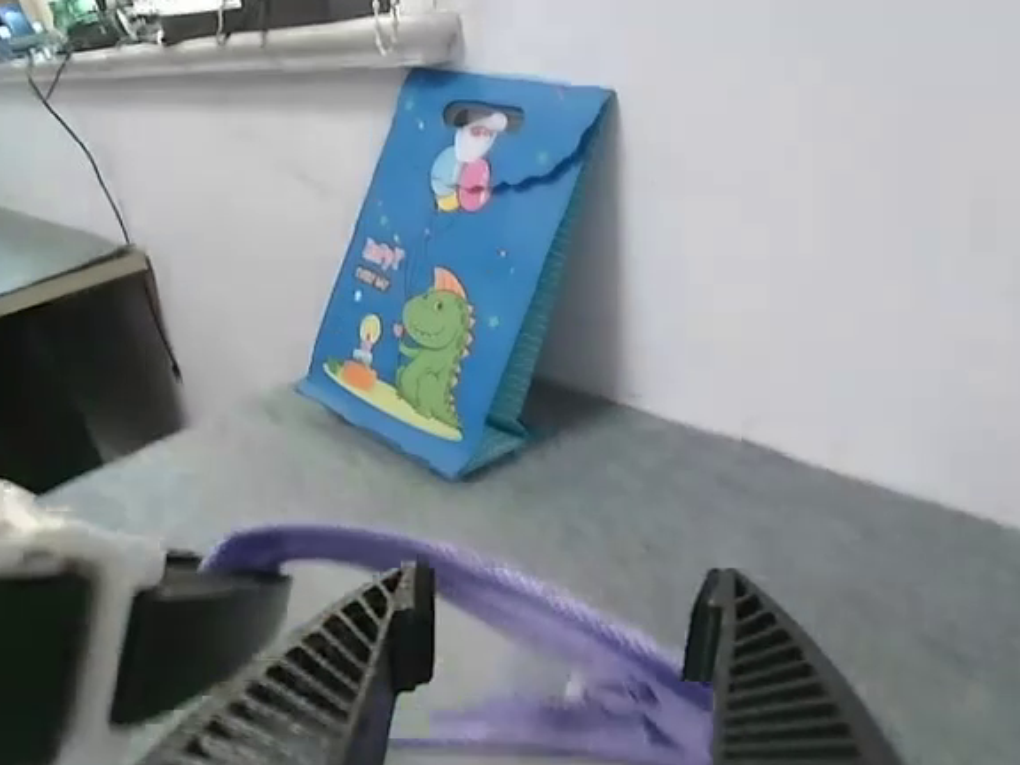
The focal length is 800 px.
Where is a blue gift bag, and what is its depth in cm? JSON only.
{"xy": [453, 267], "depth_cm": 56.4}
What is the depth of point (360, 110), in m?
0.711
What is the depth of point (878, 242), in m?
0.427
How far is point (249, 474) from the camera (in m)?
0.568
